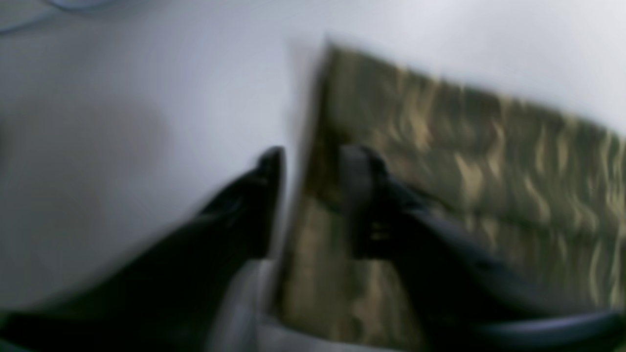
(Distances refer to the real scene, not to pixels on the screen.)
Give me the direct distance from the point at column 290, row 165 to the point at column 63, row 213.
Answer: roughly 0.156 m
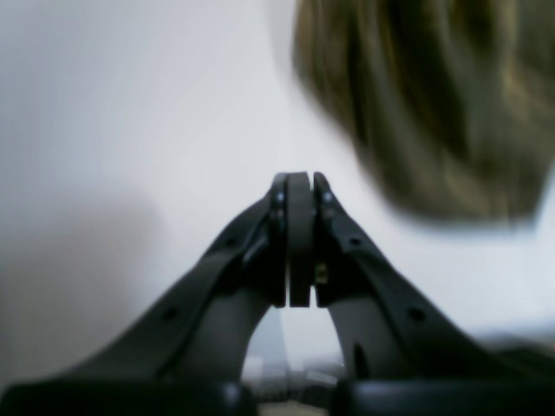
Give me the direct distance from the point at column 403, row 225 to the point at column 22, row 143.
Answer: roughly 0.258 m
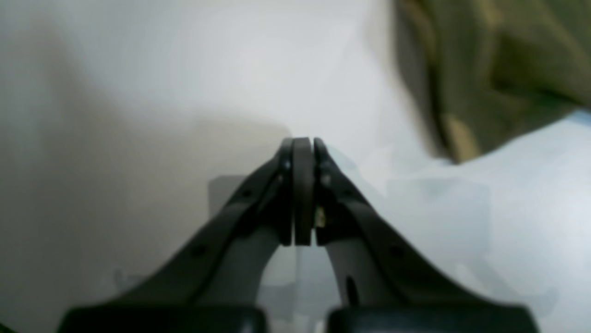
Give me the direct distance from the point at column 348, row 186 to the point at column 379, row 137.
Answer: roughly 0.049 m
